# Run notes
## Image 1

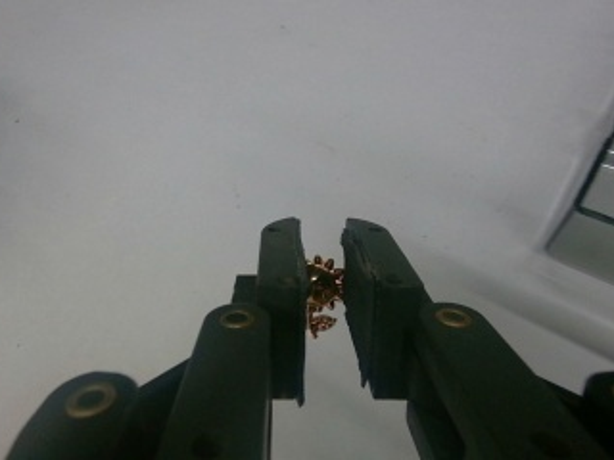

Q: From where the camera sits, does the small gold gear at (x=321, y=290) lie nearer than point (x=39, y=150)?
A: yes
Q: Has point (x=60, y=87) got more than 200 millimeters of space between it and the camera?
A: yes
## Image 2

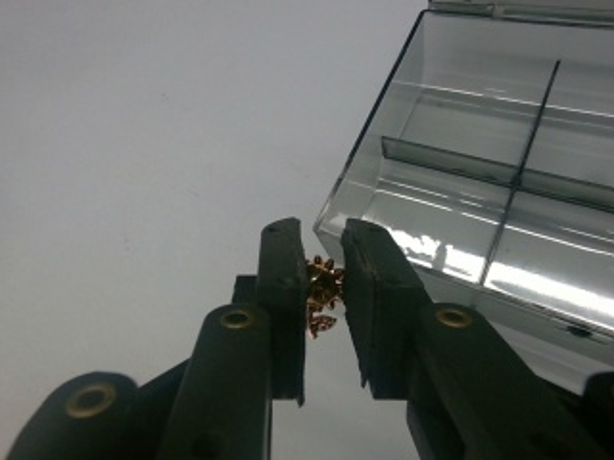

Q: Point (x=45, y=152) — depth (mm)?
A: 291 millimeters
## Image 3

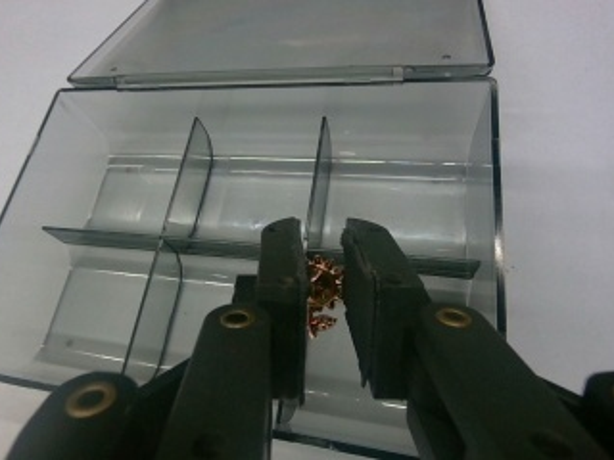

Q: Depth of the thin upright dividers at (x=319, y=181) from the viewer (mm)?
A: 173 millimeters
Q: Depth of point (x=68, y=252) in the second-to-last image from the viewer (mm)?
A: 244 millimeters
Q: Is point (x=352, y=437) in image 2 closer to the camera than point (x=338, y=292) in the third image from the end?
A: no
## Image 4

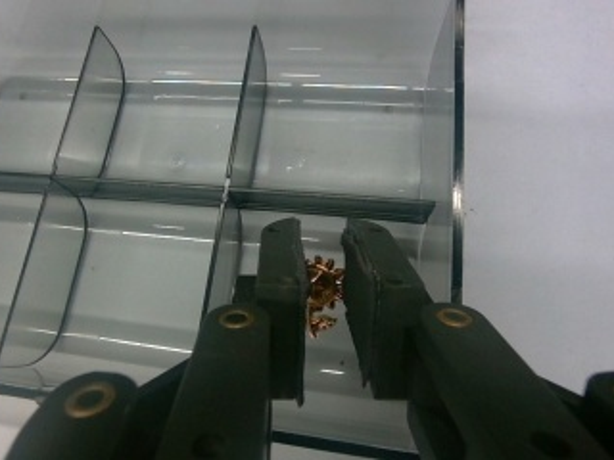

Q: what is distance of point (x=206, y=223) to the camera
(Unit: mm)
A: 146 millimeters
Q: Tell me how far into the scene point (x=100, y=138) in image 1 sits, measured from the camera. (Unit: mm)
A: 233 millimeters
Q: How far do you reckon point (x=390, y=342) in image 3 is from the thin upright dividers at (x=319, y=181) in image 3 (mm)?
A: 104 millimeters
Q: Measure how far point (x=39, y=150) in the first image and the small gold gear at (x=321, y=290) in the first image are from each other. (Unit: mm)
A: 224 millimeters
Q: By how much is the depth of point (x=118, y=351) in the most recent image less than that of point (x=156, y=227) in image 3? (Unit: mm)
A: 59 millimeters
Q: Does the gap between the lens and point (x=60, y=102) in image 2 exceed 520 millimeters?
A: no
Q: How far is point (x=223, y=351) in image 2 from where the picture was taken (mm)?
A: 64 millimeters
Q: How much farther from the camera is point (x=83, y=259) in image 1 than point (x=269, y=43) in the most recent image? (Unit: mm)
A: 36 millimeters
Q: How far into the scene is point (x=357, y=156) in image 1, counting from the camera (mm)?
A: 188 millimeters
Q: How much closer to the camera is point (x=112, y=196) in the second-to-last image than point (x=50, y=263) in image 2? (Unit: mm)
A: 37 millimeters
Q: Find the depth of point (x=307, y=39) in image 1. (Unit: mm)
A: 228 millimeters
